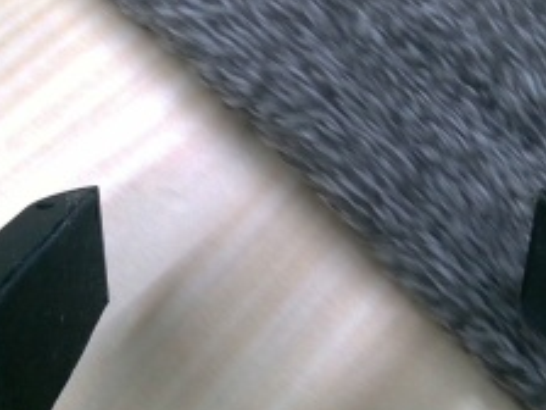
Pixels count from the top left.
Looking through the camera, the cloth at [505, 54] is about 123 mm away.
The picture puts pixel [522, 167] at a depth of 112 mm.
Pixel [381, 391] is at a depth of 111 mm.
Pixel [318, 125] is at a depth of 124 mm.
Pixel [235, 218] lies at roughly 122 mm from the camera.
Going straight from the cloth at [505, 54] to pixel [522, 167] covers 29 mm.
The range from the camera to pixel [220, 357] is 112 mm.
